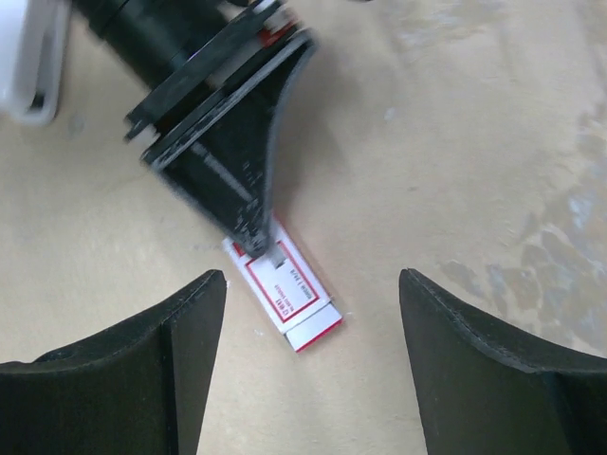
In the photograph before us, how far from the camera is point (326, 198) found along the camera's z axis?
271mm

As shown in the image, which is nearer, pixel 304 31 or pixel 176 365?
pixel 176 365

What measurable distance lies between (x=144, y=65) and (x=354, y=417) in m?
0.229

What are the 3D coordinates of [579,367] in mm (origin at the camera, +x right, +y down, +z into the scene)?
(42, 21, 61)

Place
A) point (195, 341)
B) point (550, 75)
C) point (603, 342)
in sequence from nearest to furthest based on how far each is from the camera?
point (195, 341), point (603, 342), point (550, 75)

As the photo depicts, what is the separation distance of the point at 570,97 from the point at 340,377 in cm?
24.0

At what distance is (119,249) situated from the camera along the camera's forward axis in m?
0.276

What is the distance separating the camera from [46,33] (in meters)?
0.280

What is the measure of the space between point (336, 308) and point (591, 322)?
0.161 metres

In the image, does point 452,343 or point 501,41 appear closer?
point 452,343

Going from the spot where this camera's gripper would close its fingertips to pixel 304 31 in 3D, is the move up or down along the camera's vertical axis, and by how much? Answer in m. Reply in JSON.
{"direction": "up", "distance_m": 0.109}

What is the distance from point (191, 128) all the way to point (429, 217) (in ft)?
0.514

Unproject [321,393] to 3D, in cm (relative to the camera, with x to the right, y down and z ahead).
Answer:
(1.1, 10.5, 25.6)

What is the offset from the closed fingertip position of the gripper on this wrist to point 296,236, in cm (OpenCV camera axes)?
(-0.8, -1.2, 12.0)

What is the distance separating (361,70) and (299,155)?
7.3 cm

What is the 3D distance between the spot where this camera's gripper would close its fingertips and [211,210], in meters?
0.094

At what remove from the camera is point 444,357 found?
0.317 ft

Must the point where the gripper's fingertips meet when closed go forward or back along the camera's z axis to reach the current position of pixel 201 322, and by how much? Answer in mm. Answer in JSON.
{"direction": "back", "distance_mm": 31}

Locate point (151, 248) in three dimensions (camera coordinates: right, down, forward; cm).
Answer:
(-10.0, 1.4, 27.4)

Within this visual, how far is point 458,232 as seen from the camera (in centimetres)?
26.3

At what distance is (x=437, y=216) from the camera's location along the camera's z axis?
26.5 centimetres

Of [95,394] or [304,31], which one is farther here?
[304,31]

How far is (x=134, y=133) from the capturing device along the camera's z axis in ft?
0.609

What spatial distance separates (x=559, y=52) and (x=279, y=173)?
8.14 inches

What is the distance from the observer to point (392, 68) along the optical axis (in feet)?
0.915

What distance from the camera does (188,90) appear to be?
0.185 meters

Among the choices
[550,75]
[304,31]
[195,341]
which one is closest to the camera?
[195,341]
